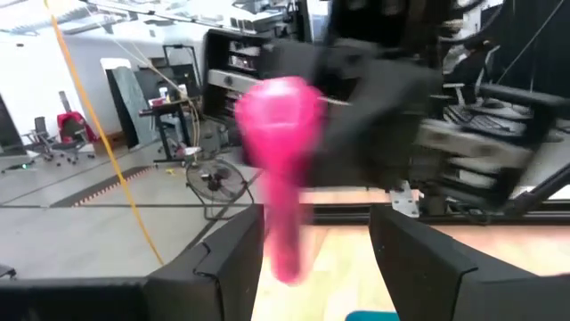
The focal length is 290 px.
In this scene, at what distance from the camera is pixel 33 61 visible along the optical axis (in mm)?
4543

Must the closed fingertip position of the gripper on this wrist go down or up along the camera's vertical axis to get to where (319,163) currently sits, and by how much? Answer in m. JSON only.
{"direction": "up", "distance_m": 0.019}

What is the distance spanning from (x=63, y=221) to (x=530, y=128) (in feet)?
12.410

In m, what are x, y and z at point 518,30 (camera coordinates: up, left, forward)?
(1.404, -2.452, 3.022)

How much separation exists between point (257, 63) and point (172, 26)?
17.560 ft

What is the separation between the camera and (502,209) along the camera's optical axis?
0.458 ft

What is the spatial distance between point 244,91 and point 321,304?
38.0 cm

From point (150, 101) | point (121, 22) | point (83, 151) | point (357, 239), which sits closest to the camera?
point (357, 239)

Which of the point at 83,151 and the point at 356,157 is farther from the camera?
the point at 83,151

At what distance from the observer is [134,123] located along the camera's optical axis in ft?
15.785

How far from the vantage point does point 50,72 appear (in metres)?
4.669

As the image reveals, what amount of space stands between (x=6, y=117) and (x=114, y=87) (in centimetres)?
172.2

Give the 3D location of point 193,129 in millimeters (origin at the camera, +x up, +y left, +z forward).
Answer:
(483, 1347, 4143)

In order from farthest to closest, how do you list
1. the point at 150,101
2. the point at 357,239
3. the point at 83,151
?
the point at 83,151, the point at 150,101, the point at 357,239

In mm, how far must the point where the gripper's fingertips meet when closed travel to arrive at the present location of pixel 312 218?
573

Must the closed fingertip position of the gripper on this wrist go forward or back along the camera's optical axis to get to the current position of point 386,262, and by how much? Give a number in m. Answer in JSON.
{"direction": "back", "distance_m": 0.019}

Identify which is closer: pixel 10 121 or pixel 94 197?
pixel 94 197

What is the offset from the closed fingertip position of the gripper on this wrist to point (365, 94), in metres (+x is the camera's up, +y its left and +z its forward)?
(0.050, -0.025, 0.021)

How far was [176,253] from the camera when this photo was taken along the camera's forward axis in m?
2.137

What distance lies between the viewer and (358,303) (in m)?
0.434

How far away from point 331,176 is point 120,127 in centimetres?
578.1

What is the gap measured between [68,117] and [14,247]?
121.93 inches

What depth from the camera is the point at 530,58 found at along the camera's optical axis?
309.2 cm

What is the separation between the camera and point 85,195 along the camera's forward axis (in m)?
3.509

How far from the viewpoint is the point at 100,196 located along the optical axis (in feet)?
11.463

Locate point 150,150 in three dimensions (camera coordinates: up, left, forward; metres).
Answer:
(0.224, 2.324, 4.894)

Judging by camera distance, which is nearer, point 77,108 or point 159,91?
point 159,91
